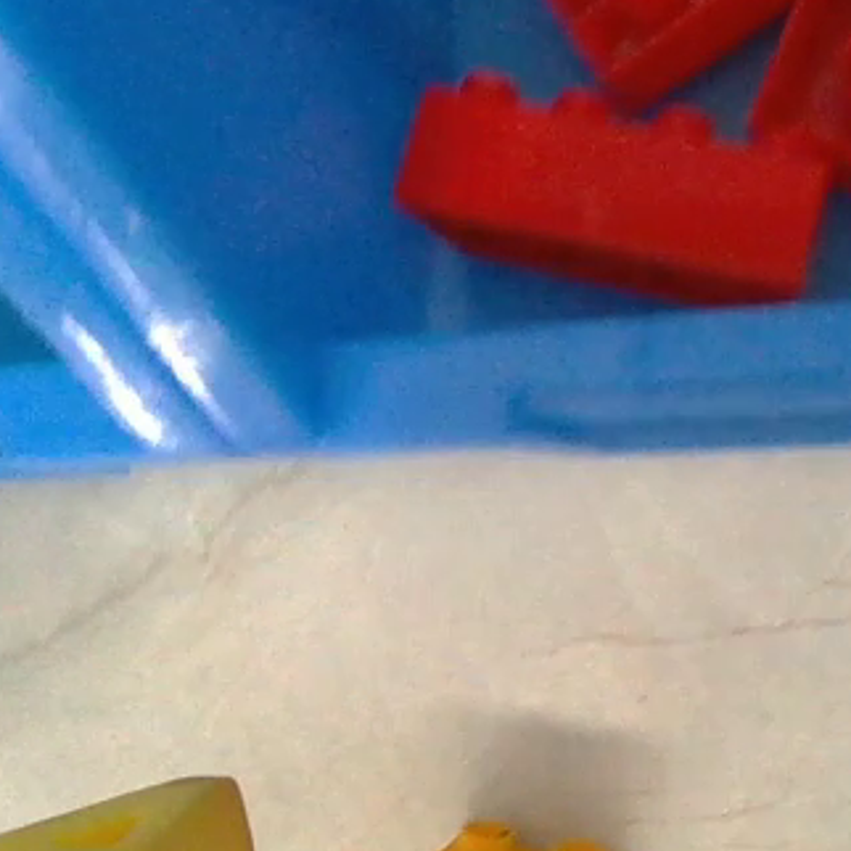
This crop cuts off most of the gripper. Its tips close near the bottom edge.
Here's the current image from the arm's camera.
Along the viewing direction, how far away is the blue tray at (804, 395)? 5.0 inches
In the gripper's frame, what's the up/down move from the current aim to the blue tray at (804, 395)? 0.8 inches up
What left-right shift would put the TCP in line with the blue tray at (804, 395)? 1.0 inches to the right
